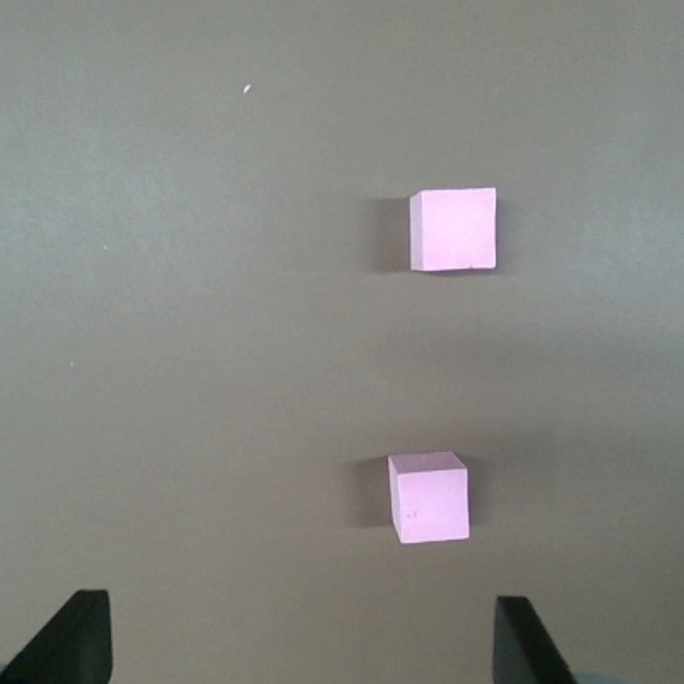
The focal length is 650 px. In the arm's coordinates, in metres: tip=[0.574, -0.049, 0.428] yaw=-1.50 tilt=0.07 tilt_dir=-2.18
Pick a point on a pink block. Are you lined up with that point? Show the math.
Pink block: at (431, 511)
Spot straight below the gripper: (306, 389)
Gap right in the image: about 0.103 m
Gap up in the image: about -0.101 m
Image right, in the arm's axes = (cos(yaw), sin(yaw)) = (cos(-1.50), sin(-1.50)) = (0.071, -0.997)
Image up, in the arm's axes = (-sin(yaw), cos(yaw)) = (0.997, 0.071)
Move = gap right * image right + gap up * image up = 0.103 * (0.071, -0.997) + (-0.101) * (0.997, 0.071) = (-0.093, -0.110) m
Goal = tip + move = (0.574, -0.049) + (-0.093, -0.110) = (0.481, -0.159) m
Length of the move = sqrt((-0.093)^2 + (-0.110)^2) = 0.144 m
Lined up (within 0.02 m)? 0.144 >= 0.02, so no
